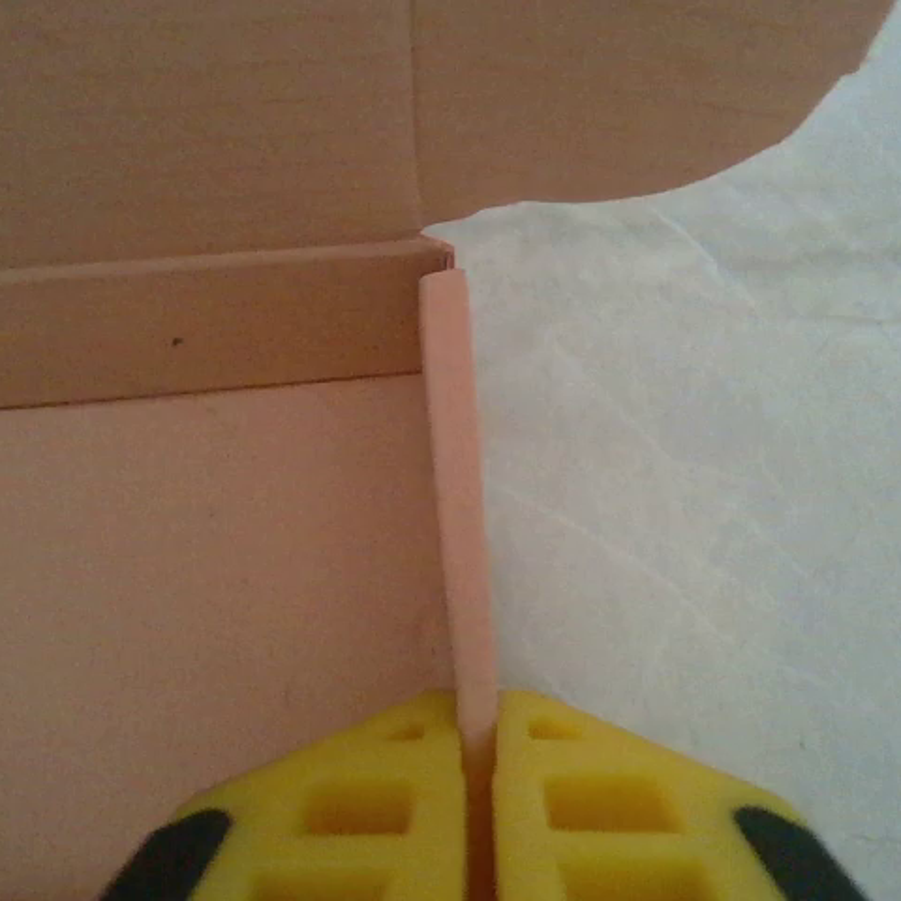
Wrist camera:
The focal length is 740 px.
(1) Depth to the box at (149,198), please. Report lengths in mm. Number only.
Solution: 88
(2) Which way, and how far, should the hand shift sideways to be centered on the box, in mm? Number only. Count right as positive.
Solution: -40
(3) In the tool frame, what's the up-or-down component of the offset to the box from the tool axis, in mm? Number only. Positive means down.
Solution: -61
